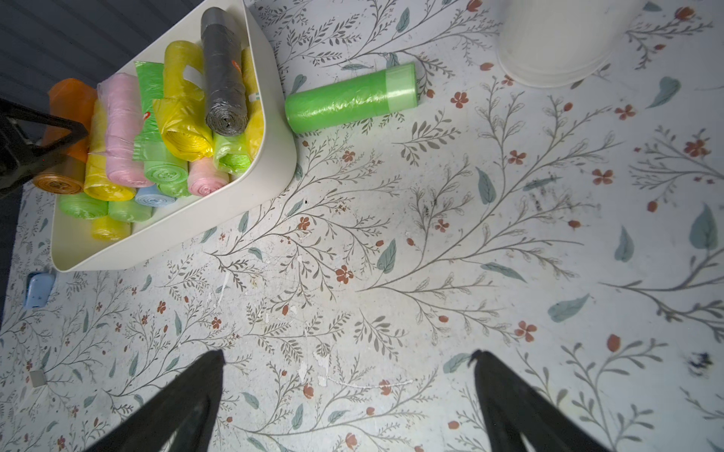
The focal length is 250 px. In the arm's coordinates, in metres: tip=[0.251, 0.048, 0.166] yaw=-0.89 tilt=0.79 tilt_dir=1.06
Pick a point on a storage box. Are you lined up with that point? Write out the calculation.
Storage box: pixel (194, 214)
Spot straight below the gripper: (411, 323)
Offset right in the picture ≈ -0.216 m
Offset up in the picture ≈ 0.103 m
Picture right, in the arm's axes = (cos(yaw), sin(yaw)) = (cos(-0.89), sin(-0.89)) = (0.629, -0.777)
Picture up, in the arm's axes = (-sin(yaw), cos(yaw)) = (0.777, 0.629)
Move = offset right × picture right + offset up × picture up = -0.216 × (0.629, -0.777) + 0.103 × (0.777, 0.629) = (-0.056, 0.233) m
Target = tip + move = (0.251, 0.048) + (-0.056, 0.233) = (0.195, 0.281) m
Distance to move = √((-0.056)² + 0.233²) = 0.240 m
Lined up (within 0.02 m)? 0.240 ≥ 0.02, so no
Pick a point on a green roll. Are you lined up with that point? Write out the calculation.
Green roll: pixel (373, 95)
Spot straight below the gripper: (411, 323)
Offset right in the picture ≈ -0.020 m
Offset up in the picture ≈ 0.208 m
Picture right, in the arm's axes = (cos(yaw), sin(yaw)) = (cos(-0.89), sin(-0.89)) = (0.629, -0.777)
Picture up, in the arm's axes = (-sin(yaw), cos(yaw)) = (0.777, 0.629)
Move = offset right × picture right + offset up × picture up = -0.020 × (0.629, -0.777) + 0.208 × (0.777, 0.629) = (0.149, 0.146) m
Target = tip + move = (0.251, 0.048) + (0.149, 0.146) = (0.400, 0.194) m
Distance to move = √(0.149² + 0.146²) = 0.209 m
Lined up (within 0.02 m)? 0.209 ≥ 0.02, so no
